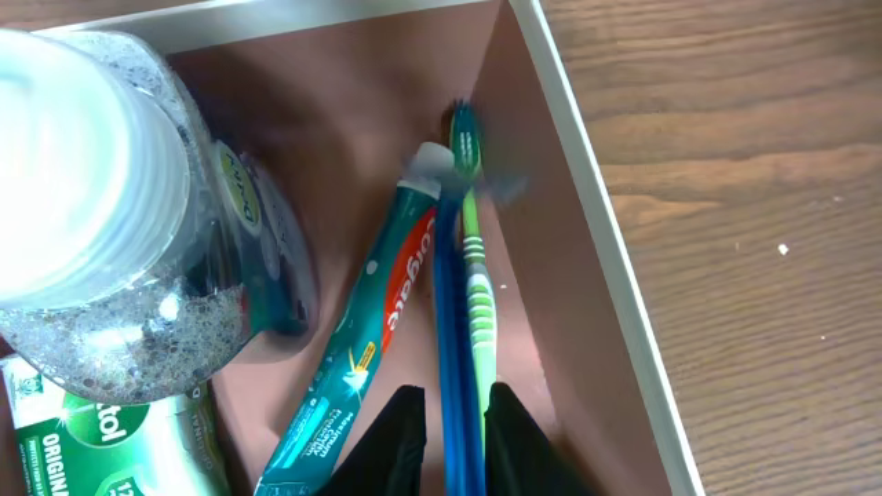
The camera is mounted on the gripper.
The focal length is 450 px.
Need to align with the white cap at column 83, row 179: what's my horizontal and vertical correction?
4.9 cm left; 5.4 cm up
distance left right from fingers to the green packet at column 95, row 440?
11.0 cm left
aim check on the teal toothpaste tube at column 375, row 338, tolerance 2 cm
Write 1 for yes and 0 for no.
0
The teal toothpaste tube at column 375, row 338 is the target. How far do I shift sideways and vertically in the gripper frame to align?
2.4 cm left; 2.9 cm down
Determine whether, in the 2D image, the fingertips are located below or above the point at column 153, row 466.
Above
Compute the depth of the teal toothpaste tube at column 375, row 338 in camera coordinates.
Roughly 16.4 cm
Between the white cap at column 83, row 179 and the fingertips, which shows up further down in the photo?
The fingertips
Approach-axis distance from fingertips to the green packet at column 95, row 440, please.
Roughly 2.9 cm
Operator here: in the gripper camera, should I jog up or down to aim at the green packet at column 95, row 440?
Down
